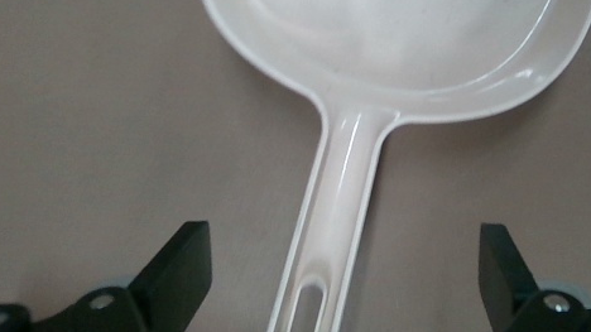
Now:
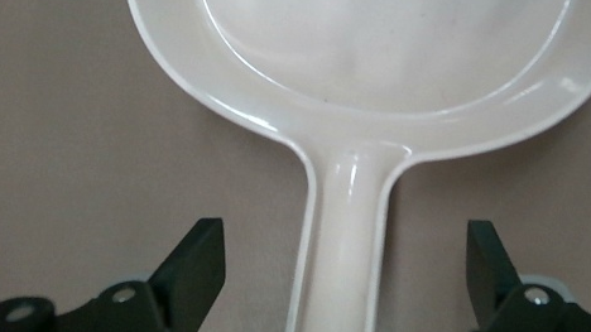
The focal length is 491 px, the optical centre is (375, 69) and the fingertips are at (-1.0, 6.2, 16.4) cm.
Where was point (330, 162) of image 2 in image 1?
[338, 118]
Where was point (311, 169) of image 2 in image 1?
[325, 120]
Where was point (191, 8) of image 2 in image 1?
out of view
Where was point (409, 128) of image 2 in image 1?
[402, 101]
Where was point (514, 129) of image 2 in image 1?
[484, 107]
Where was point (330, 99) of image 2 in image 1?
[340, 70]
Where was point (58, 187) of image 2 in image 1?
[108, 114]
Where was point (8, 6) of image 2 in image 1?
out of view
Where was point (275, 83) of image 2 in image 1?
[298, 52]
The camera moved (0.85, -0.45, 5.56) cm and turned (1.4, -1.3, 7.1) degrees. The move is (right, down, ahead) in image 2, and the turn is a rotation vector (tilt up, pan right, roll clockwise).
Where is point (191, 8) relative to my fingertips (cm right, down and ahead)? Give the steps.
Same point in image 1: out of view, so can't triangulate
Depth by eye ≈ 23.3 cm
Right of the camera = (x - centre x) × depth / focal length = (191 - 375) × 23.3 / 491 = -8.7 cm
Down from the camera = (y - centre y) × depth / focal length = (8 - 69) × 23.3 / 491 = -2.9 cm
From the fingertips = (right, down, depth) - fingertips = (-8.7, -2.9, 23.3) - (-1.0, 6.2, 16.4) = (-7.7, -9.1, 6.9) cm
Would the fingertips close on that exact spot? no
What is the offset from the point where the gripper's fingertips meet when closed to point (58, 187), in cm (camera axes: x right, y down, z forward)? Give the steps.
Same point in image 1: (108, 114)
Lens distortion: small
With the camera's turn undone = (108, 114) rotated by (-1.4, 1.3, -7.1) degrees = (130, 157)
Disparity in x = 130 - 58 = 72 px
Pixels from centre = 130 - 375 = -245 px
Depth = (focal length × move right - pixels from centre × move ahead) / disparity = (491 × 0.85 - (-245) × 5.56) / 72 = (417.35 - (-1362.2)) / 72 = 1779.55 / 72 = 24.7 cm
Right of the camera ≈ -16.1 cm
Down from the camera ≈ 6.0 cm
From the fingertips = (right, down, depth) - fingertips = (-16.1, 6.0, 24.7) - (-1.0, 6.2, 16.4) = (-15.1, -0.2, 8.3) cm
Would the fingertips close on that exact spot? no
